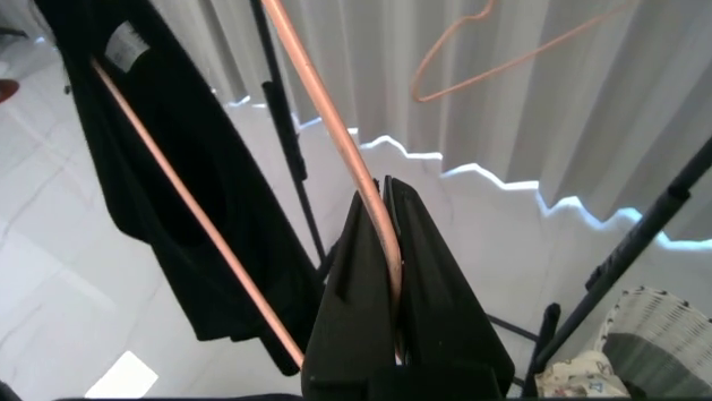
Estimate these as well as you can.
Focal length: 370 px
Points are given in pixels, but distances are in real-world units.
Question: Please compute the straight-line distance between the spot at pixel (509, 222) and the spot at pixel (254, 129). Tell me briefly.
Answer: 1.27 metres or so.

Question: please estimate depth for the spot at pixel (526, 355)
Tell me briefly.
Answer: 1.06 metres, roughly.

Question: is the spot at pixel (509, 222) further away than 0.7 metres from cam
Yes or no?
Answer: yes

